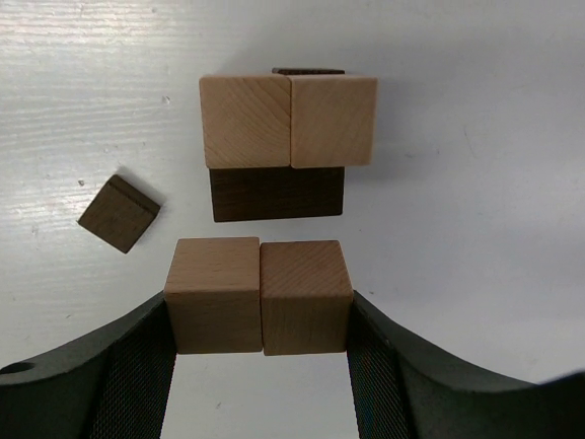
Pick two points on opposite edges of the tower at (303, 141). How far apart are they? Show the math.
Actual size: about 5.9 cm
Opposite edges: (203, 147), (373, 138)
Size in pixels = sqrt((373 - 203)^2 + (147 - 138)^2) = 170 px
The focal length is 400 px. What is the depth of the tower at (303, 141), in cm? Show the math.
Distance from the camera = focal length * actual size / size in pixels = 400 * 5.9 / 170 = 13.9 cm
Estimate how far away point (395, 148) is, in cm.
21.7
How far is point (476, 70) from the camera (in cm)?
20.4
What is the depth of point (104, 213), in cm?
20.3
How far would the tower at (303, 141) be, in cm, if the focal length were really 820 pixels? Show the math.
Distance from the camera = focal length * actual size / size in pixels = 820 * 5.9 / 170 = 28.5 cm
